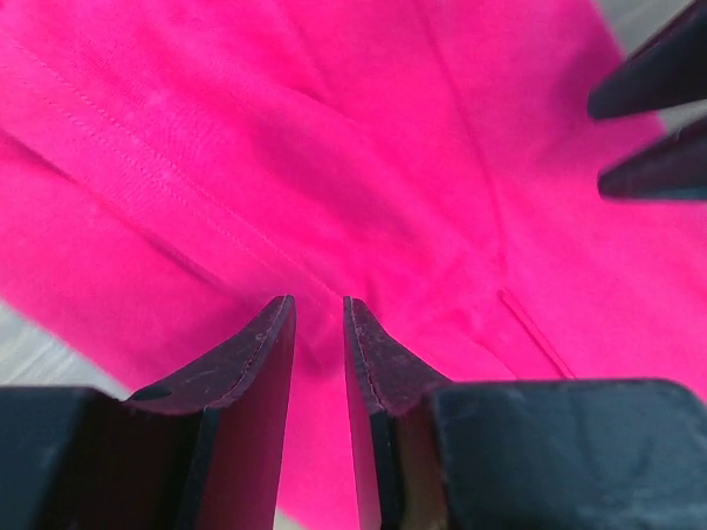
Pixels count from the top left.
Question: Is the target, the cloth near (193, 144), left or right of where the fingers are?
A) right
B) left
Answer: B) left

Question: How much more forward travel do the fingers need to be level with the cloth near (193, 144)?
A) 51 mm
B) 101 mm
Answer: A) 51 mm

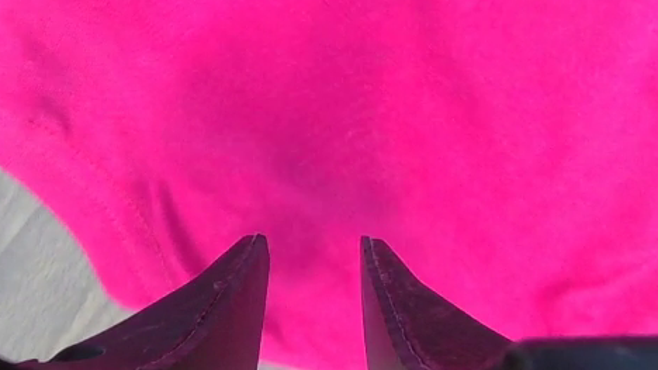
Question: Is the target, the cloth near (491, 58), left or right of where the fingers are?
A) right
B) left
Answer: A) right

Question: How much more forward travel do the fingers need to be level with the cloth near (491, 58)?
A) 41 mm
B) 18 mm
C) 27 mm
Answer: A) 41 mm

